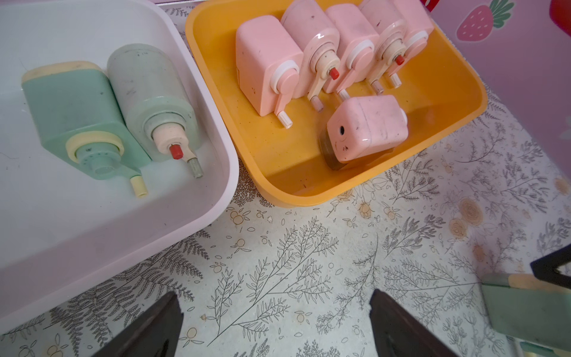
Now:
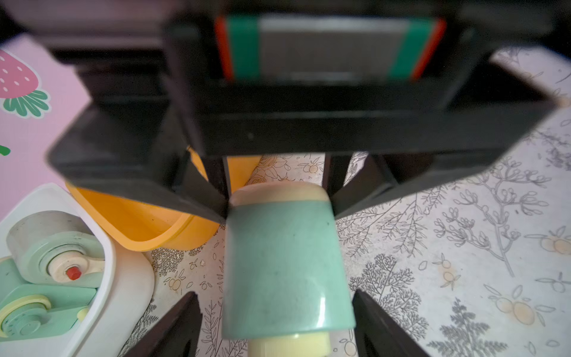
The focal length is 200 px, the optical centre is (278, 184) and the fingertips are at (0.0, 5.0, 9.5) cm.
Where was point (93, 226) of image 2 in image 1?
[219, 122]
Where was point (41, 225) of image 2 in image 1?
[162, 73]
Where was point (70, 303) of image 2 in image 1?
[130, 162]
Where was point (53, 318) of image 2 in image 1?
[117, 169]
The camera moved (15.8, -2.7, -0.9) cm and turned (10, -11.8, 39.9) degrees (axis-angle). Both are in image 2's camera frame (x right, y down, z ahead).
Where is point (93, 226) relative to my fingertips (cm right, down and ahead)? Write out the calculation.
In image 1: (219, 122)
Lens distortion: small
Corrected for the turn = (219, 122) rotated by (-10, 11.8, -39.9) degrees = (247, 193)
Disparity in x = 247 - 93 = 154 px
Pixels from centre = 247 - 278 = -31 px
Depth = (focal length * move right - pixels from centre * move ahead) / disparity = (200 * 15.8 - (-31) * (-0.9)) / 154 = (3160 - 27.9) / 154 = 3132.1 / 154 = 20.3 cm
Right of the camera: about -18.8 cm
Down from the camera: about 4.0 cm
Offset = (right, down, depth) - fingertips = (-18.8, 4.0, 20.3) - (0.0, 5.0, 9.5) = (-18.8, -1.0, 10.8) cm
Between the fingers? no
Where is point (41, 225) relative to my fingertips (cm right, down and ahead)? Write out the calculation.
In image 1: (162, 73)
Lens distortion: small
Corrected for the turn = (162, 73) rotated by (-10, 11.8, -39.9) degrees = (187, 192)
Disparity in x = 187 - 41 = 146 px
Pixels from centre = 187 - 278 = -91 px
Depth = (focal length * move right - pixels from centre * move ahead) / disparity = (200 * 15.8 - (-91) * (-0.9)) / 146 = (3160 - 81.9) / 146 = 3078.1 / 146 = 21.1 cm
Right of the camera: about -25.1 cm
Down from the camera: about 4.0 cm
Offset = (right, down, depth) - fingertips = (-25.1, 4.0, 21.1) - (0.0, 5.0, 9.5) = (-25.1, -1.0, 11.6) cm
Between the fingers? no
